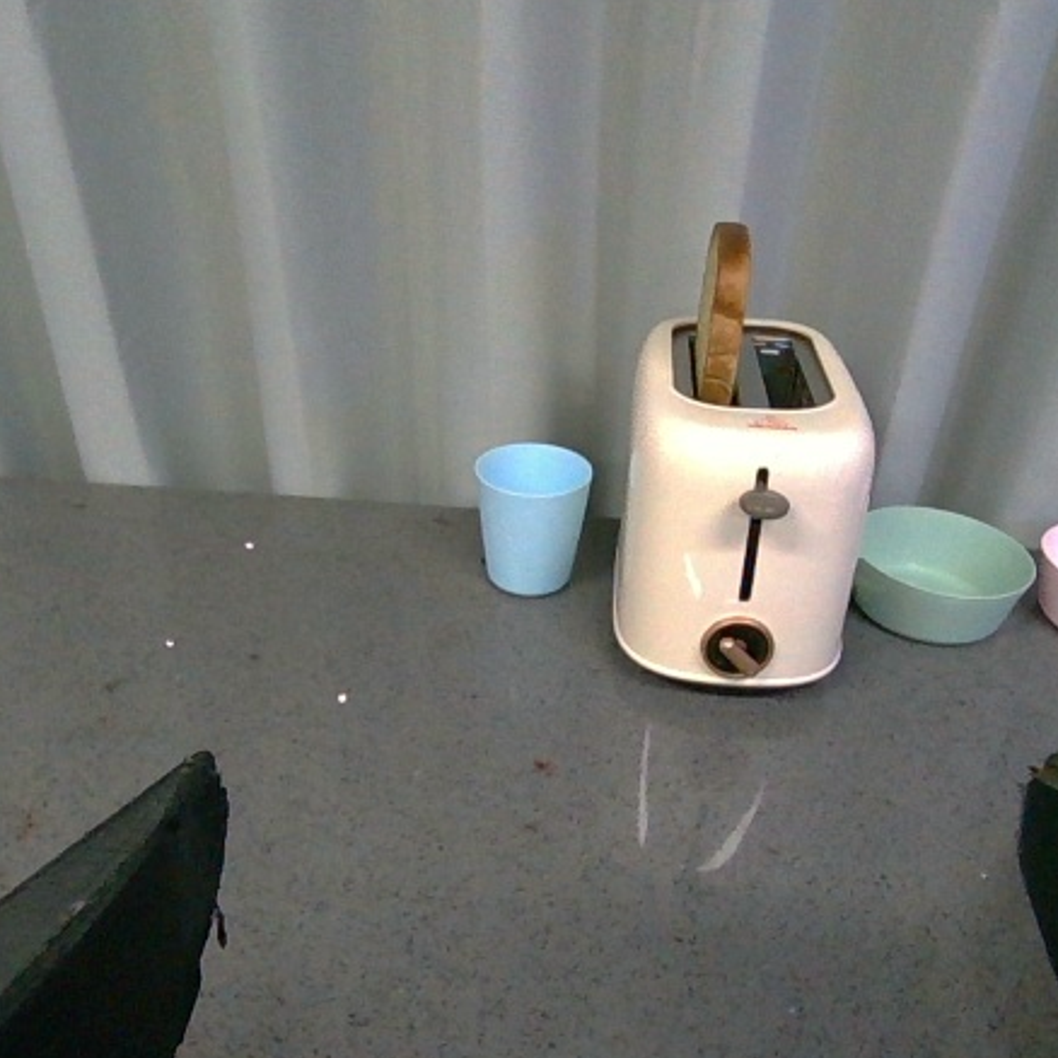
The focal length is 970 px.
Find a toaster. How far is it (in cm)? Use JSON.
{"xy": [745, 493], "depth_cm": 47.8}
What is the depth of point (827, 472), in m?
0.488
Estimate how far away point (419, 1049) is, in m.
0.372
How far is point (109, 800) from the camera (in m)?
0.478
